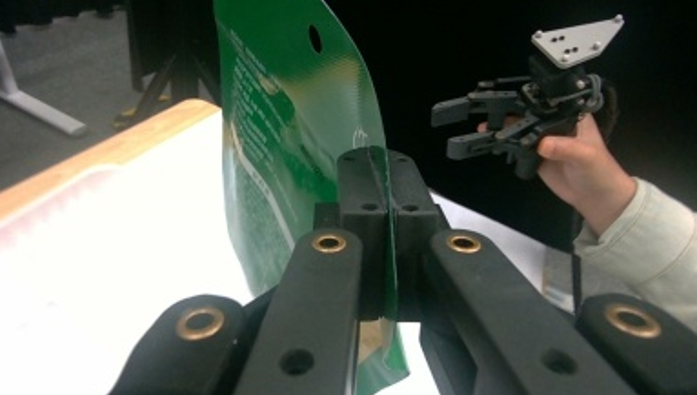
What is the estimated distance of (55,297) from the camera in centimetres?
33.8

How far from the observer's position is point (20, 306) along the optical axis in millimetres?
312

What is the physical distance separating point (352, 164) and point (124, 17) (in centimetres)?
280.9

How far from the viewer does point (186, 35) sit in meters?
1.404

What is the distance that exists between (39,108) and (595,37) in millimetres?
1809

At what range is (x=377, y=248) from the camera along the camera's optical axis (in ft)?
0.289

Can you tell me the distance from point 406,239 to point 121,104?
1912 mm

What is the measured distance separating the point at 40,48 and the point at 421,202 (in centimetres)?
242.3

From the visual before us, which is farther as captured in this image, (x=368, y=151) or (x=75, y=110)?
(x=75, y=110)

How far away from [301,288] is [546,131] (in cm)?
37.4

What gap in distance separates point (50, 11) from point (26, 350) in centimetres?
236.0

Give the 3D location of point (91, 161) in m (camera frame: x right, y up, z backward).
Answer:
(-0.320, 0.046, -0.487)

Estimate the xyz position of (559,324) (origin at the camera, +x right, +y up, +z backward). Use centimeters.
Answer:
(2.9, -1.8, -5.5)

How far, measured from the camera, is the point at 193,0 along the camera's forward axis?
4.430ft

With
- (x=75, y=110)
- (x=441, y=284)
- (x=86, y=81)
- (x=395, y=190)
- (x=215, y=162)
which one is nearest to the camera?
(x=441, y=284)

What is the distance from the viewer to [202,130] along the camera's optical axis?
1.841ft

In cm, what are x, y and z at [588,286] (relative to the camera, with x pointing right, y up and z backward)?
(29.0, -10.8, -47.7)

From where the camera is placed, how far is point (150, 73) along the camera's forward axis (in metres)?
1.447

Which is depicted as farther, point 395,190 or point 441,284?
point 395,190

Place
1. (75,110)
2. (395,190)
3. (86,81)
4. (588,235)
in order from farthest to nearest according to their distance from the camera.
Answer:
(86,81), (75,110), (588,235), (395,190)

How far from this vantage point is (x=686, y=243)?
15.19 inches

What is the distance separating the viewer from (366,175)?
4.12 inches
